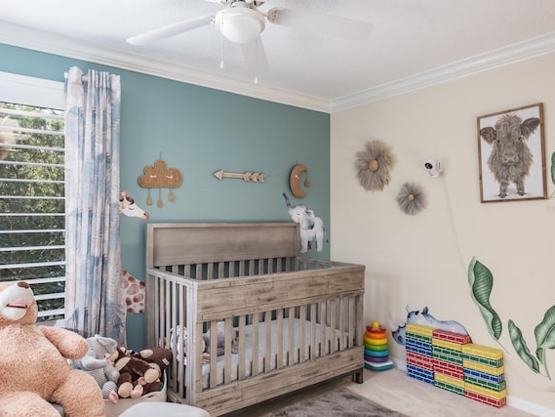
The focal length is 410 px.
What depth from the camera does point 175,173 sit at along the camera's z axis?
3.02m

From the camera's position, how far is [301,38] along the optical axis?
99.4 inches

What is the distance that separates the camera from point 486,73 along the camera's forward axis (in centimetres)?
291

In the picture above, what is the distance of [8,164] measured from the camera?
7.81ft

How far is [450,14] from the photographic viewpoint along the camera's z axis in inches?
88.0

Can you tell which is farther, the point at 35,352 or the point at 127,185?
the point at 127,185

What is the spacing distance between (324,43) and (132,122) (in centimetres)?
141

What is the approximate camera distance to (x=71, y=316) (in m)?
2.41

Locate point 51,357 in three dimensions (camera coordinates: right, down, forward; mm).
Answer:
(-989, 652, 1766)

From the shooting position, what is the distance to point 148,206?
291 cm

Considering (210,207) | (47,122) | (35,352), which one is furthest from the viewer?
(210,207)

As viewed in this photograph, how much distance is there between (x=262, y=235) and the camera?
347 centimetres

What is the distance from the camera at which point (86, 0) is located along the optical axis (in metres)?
2.07

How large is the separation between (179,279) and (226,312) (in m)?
0.33

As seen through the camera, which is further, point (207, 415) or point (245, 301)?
point (245, 301)

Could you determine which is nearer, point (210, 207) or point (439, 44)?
point (439, 44)

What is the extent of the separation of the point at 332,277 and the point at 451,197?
1.11 meters

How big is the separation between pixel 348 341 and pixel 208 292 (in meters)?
1.30

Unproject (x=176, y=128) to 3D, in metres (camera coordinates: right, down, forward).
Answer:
(-0.76, -0.60, 3.03)

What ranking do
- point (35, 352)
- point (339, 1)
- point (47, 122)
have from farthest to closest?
1. point (47, 122)
2. point (339, 1)
3. point (35, 352)

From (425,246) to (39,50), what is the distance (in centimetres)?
304

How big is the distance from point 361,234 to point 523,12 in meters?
2.10

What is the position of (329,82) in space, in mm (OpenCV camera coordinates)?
(433, -1054, 3421)
